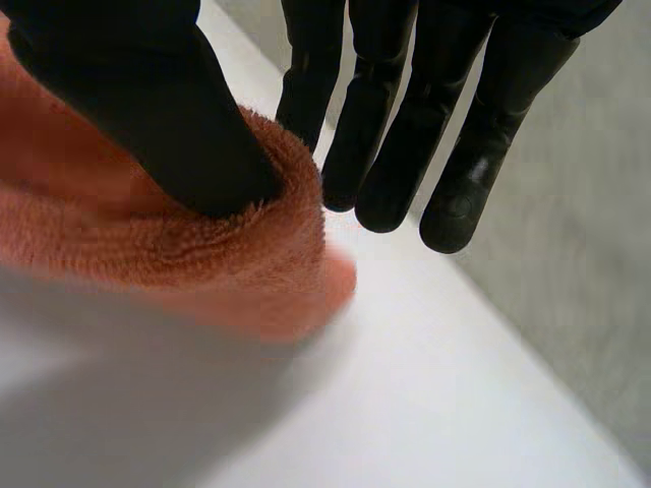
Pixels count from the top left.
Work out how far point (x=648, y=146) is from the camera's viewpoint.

48.7 cm

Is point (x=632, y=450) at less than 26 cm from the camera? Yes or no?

no

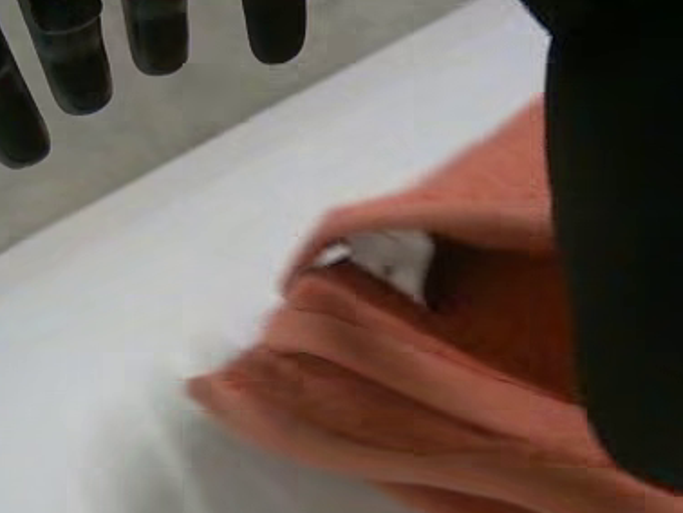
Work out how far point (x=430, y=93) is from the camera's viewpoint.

63.8 cm

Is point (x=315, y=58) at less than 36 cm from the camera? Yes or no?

no

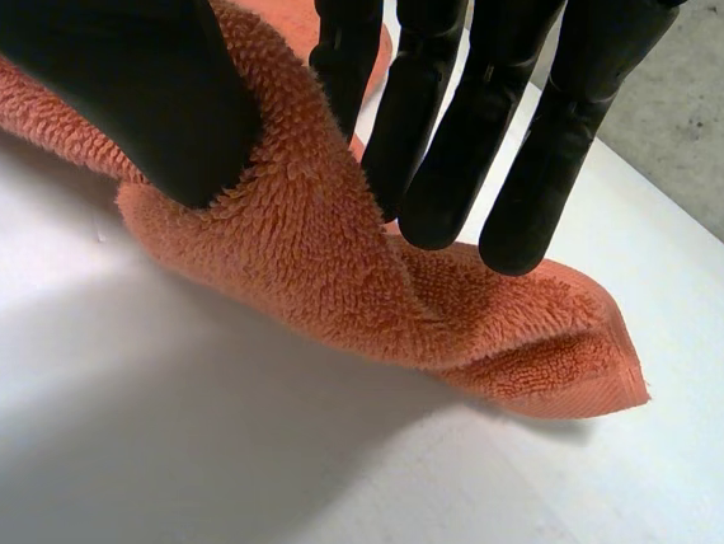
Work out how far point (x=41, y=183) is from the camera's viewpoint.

14.5 cm

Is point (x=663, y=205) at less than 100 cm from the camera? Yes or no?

yes

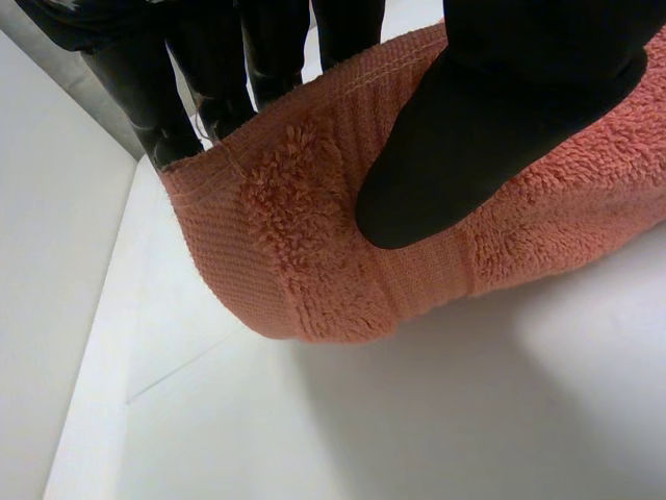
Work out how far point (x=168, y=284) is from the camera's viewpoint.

35.5 cm

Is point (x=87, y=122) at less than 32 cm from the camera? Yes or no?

no

